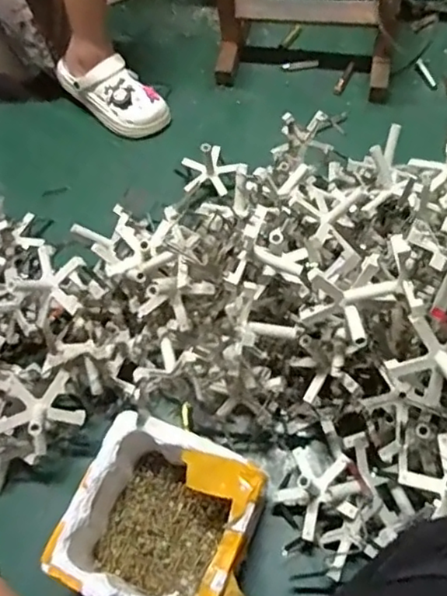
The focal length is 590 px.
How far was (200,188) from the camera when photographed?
1.022 meters

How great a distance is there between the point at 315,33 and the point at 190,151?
398 mm

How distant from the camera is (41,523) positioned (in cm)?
83.5

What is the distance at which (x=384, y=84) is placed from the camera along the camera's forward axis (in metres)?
1.104

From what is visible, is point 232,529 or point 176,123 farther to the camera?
point 176,123

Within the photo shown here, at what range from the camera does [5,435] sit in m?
0.809

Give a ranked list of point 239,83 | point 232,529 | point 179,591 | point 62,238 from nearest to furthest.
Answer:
point 232,529
point 179,591
point 62,238
point 239,83

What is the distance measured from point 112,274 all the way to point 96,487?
271 mm

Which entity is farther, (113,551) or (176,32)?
(176,32)

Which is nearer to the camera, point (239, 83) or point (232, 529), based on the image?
point (232, 529)

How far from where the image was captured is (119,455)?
0.743 m

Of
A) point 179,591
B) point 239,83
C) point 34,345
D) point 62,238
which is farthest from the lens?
point 239,83

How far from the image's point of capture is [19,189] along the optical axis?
42.83 inches

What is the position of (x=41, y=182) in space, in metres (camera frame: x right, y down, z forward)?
(-0.331, -0.214, 1.093)

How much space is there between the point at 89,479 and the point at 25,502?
7.31 inches

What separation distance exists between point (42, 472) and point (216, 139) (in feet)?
2.119

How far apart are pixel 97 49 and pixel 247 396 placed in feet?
2.366

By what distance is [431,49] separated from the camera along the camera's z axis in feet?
3.843

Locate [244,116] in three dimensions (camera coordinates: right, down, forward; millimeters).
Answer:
(42, -361, 1146)

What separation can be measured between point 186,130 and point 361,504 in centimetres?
73.9

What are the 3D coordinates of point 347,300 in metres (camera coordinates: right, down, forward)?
(0.137, 0.002, 0.645)

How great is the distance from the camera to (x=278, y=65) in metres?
1.196

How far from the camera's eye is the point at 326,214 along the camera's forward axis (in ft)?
2.477
